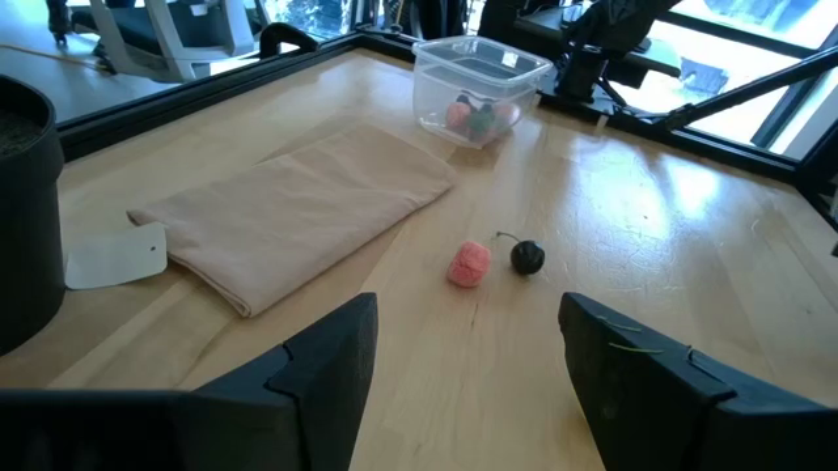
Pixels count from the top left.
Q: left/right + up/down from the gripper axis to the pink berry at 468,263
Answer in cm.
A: Right: 2.0cm and down: 5.9cm.
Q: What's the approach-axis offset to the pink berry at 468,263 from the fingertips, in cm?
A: 16.9cm.
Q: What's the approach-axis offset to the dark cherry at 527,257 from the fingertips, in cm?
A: 19.3cm.
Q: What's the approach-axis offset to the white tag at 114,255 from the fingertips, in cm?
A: 11.6cm.
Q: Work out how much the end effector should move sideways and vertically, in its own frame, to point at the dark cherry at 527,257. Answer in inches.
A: Right: 2.6in and down: 2.5in.
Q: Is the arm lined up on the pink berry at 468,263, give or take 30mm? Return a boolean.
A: False
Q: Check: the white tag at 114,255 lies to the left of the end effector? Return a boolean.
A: True
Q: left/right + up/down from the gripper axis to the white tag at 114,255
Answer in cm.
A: Left: 18.0cm and down: 3.2cm.
